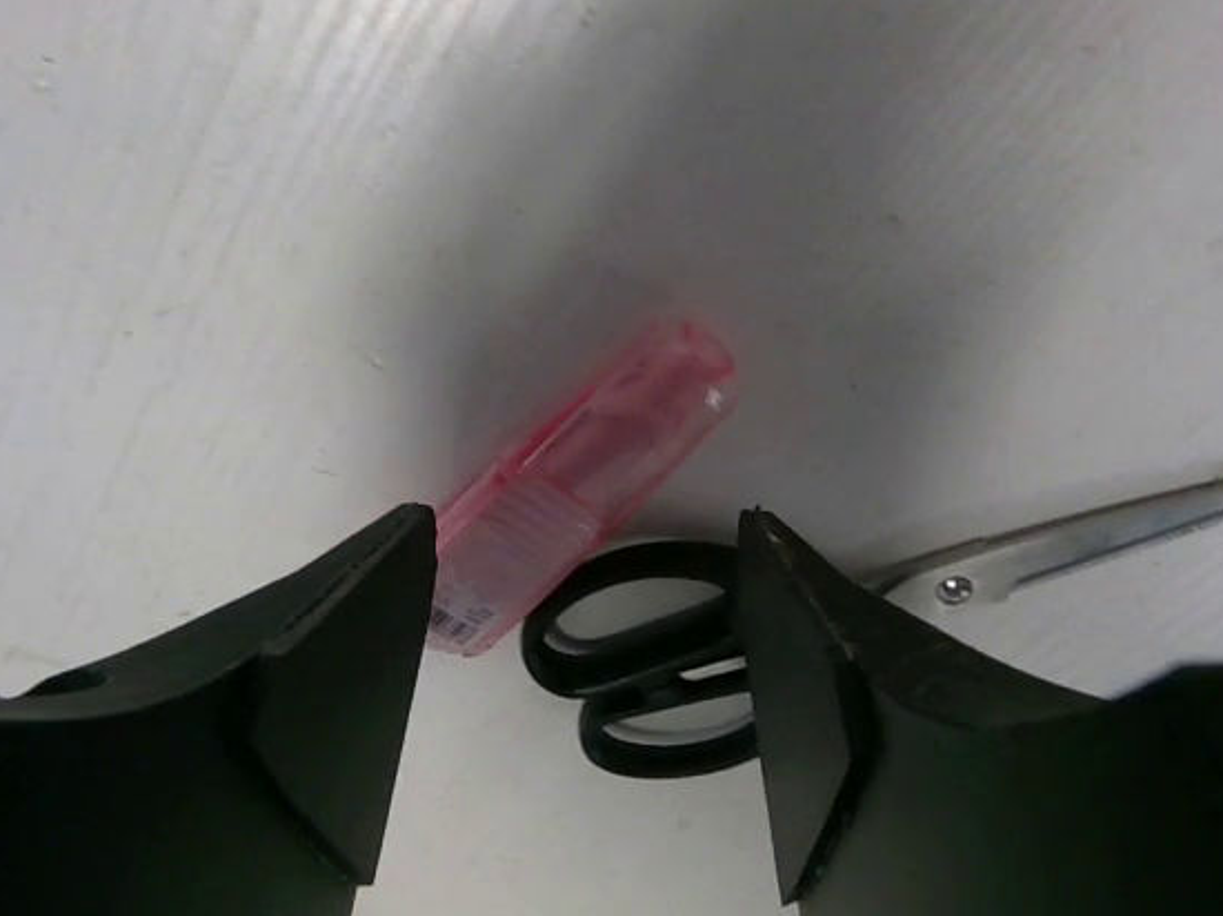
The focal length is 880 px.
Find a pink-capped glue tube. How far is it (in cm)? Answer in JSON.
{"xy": [539, 510], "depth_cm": 15.8}
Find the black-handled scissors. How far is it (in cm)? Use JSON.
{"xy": [634, 674], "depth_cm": 18.4}
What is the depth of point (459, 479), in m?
0.166
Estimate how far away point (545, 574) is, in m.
0.165
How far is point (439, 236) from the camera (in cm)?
14.1
